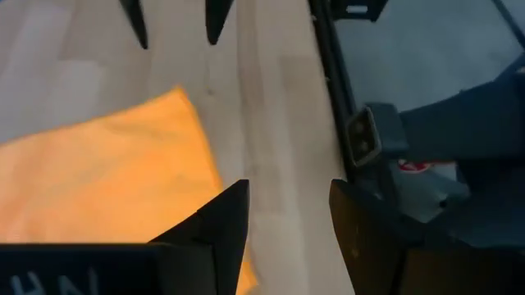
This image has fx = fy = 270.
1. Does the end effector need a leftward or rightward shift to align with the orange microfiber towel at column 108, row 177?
Left
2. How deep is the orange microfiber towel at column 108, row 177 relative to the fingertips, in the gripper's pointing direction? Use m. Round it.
~0.11 m
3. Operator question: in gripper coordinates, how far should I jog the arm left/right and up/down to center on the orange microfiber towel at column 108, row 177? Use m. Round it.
Left 0.15 m, down 0.05 m
